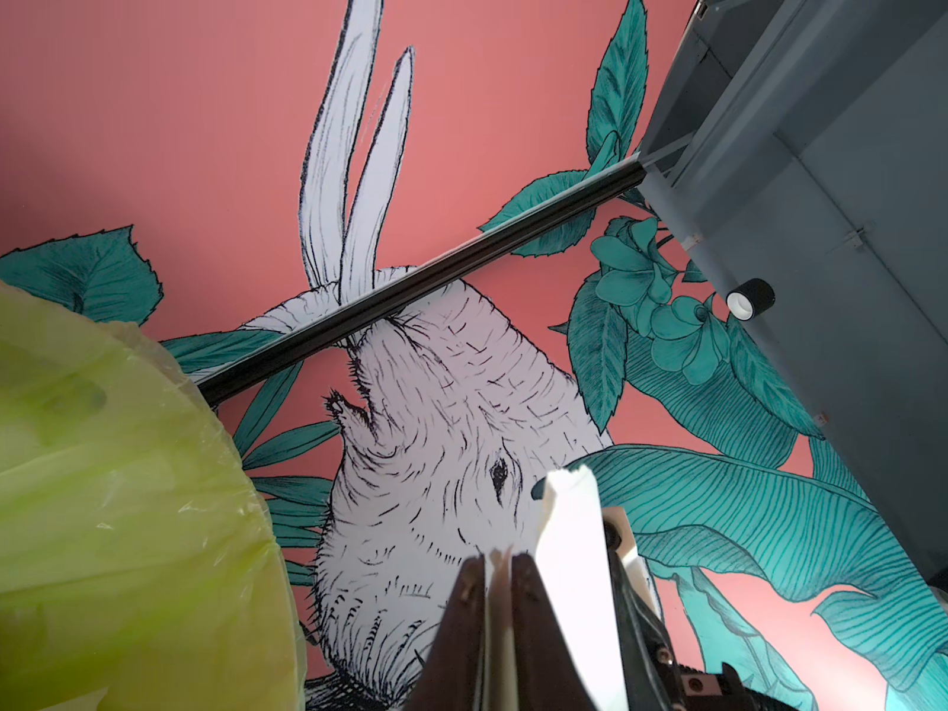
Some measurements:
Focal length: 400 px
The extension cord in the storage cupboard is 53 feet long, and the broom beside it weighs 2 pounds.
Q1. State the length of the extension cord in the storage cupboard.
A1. 53 feet

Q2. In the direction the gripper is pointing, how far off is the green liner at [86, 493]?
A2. 11.7 cm

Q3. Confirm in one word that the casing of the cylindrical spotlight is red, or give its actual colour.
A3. Black

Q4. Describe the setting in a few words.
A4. Indoors, by a pink mural wall

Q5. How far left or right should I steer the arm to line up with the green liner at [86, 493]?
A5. 24.7 cm to the left

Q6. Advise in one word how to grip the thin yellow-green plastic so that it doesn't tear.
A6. Gently

